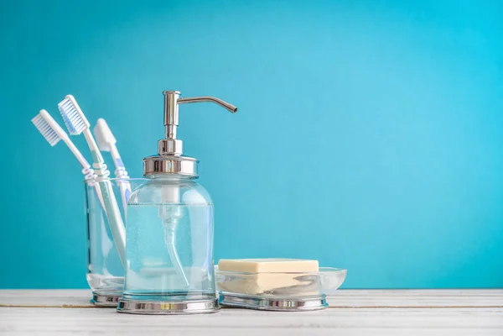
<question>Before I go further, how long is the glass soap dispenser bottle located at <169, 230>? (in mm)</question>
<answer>174 millimetres</answer>
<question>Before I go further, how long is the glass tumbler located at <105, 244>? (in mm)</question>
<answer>109 millimetres</answer>
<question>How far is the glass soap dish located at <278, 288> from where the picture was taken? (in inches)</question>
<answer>32.1 inches</answer>
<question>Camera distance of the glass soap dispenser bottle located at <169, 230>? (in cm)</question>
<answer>76.6 centimetres</answer>
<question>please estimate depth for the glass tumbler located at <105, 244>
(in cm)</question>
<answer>84.6 centimetres</answer>
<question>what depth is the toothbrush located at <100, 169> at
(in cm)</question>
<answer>83.9 centimetres</answer>
